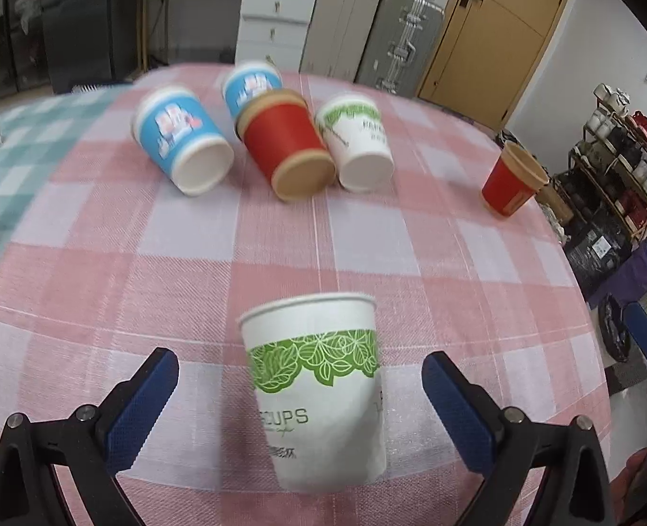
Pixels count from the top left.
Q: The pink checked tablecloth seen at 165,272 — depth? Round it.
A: About 7in from the camera.
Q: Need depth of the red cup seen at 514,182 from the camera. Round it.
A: About 11in from the camera.
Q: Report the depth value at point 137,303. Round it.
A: Close to 6in.
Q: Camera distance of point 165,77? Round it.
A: 14in, roughly.
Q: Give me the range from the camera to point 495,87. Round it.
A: Its depth is about 74in.
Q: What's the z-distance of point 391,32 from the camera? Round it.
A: Estimated at 45in.
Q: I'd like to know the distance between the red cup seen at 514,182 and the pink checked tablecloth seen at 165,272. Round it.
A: They're about 15in apart.
